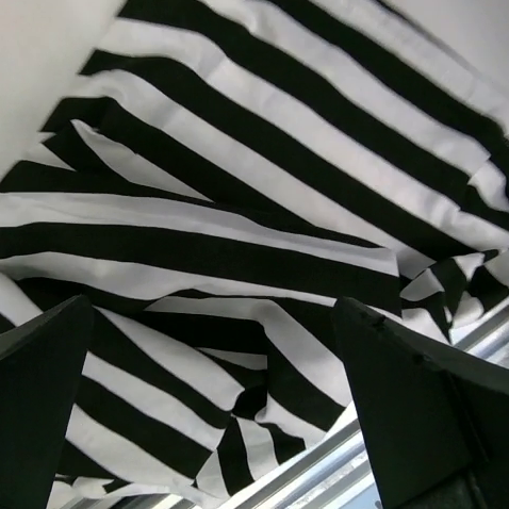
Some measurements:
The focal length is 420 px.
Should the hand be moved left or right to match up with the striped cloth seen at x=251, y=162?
Easy: right.

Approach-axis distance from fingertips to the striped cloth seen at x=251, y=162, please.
0.131 m along the approach axis.

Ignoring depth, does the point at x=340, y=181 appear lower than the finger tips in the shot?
No.

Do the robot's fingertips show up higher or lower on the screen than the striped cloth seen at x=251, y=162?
The robot's fingertips are lower in the picture.

